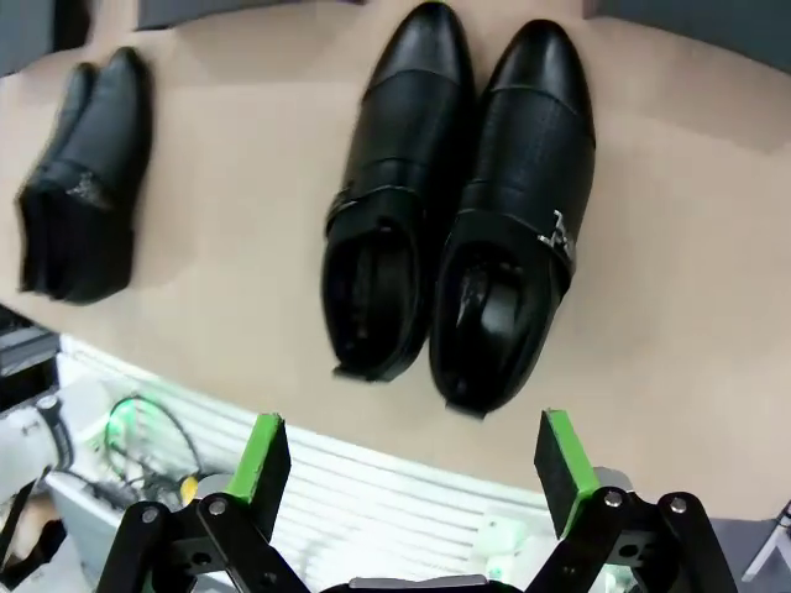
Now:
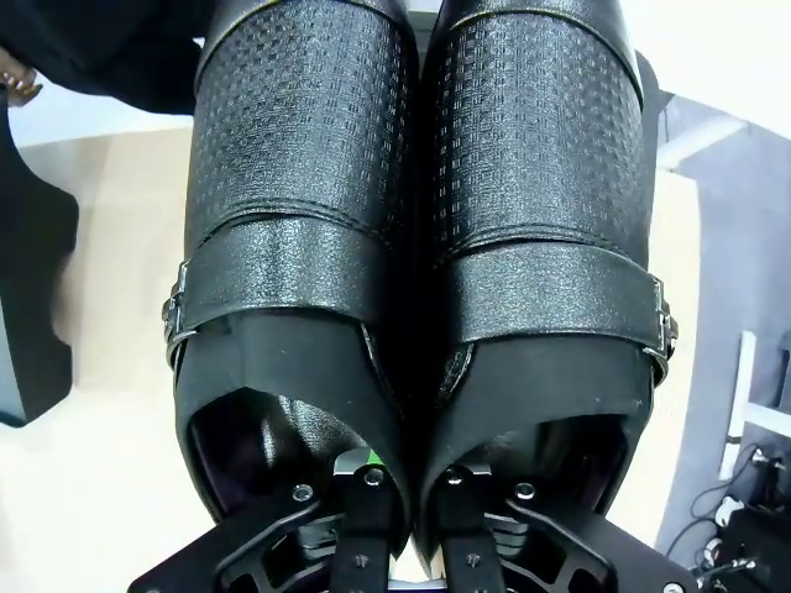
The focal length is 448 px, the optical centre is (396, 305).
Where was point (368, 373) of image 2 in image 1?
moved
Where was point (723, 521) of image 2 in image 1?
out of view
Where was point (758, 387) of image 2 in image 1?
out of view
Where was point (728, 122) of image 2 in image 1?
out of view
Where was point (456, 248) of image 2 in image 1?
moved
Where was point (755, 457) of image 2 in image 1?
out of view
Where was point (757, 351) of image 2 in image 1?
out of view
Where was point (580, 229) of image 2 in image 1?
moved
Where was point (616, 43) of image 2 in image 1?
moved
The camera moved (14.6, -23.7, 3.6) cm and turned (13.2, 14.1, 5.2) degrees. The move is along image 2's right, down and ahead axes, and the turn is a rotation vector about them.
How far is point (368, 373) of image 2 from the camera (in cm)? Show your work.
Match in image 1: it moved, so can't triangulate
Depth ≈ 10.5 cm
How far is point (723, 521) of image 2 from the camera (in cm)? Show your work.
Match in image 1: out of view, so can't triangulate
Depth ≈ 108.3 cm
